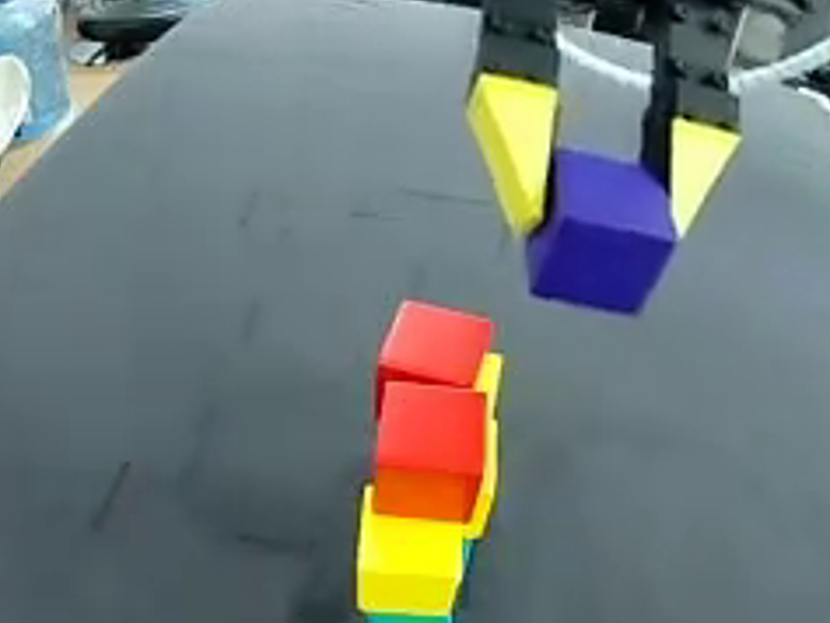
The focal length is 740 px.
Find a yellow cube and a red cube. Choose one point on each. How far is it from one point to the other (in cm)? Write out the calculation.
Yellow cube: at (411, 554), depth ≈ 21.6 cm
Red cube: at (432, 425), depth ≈ 21.2 cm
Difference in the image plane ≈ 3.9 cm
Depth difference = 21.6 − 21.2 = 0.4 cm
Distance = √(difference in the image plane² + depth difference²) = √(3.9² + 0.4²) = 3.9 cm
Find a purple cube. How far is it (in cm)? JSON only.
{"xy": [604, 239], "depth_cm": 17.5}
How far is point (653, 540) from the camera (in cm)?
33.4
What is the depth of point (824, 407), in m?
0.403
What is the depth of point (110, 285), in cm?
39.4
